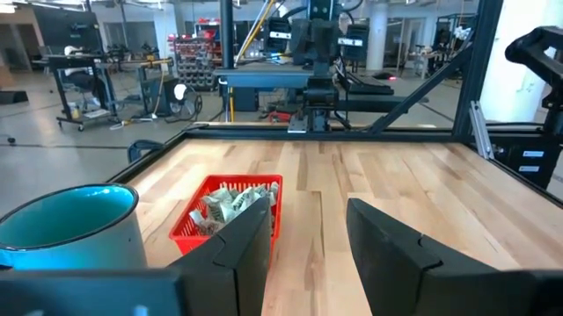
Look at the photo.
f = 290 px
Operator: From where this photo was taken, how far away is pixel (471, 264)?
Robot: 0.06 m
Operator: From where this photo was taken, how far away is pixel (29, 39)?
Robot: 3.63 m
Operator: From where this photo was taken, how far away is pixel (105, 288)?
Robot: 0.03 m
